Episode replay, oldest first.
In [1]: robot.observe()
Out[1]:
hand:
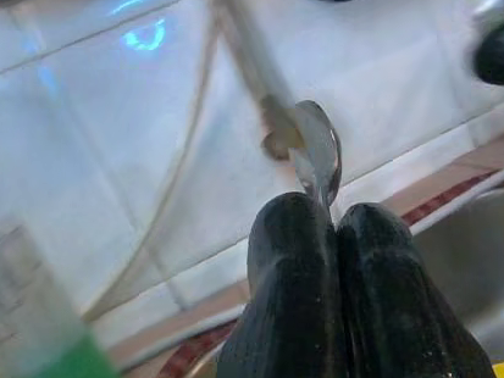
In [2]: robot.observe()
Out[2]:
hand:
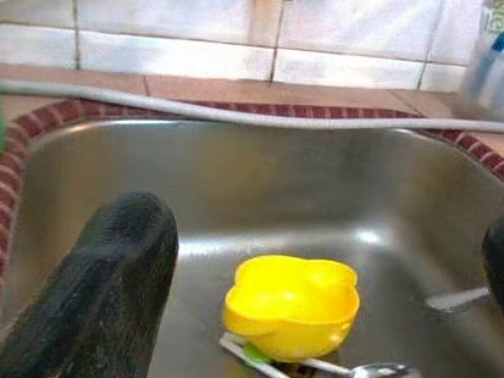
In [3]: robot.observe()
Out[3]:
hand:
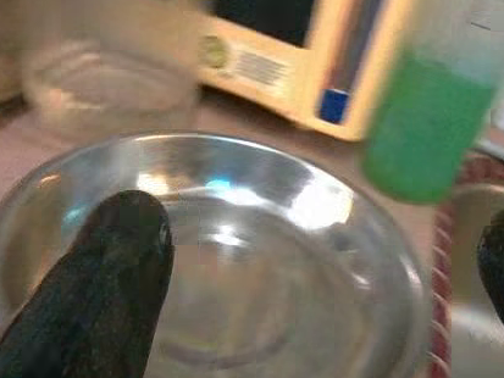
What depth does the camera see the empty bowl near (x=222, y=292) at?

20.9 cm

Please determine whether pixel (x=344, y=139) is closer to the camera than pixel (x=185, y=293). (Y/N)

N

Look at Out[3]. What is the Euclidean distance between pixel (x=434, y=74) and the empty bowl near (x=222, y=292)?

15.5 cm

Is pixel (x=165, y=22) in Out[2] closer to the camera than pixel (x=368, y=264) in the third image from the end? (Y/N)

N

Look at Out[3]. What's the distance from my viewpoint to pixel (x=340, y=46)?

26.6 cm

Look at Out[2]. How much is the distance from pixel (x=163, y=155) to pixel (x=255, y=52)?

15.3 cm

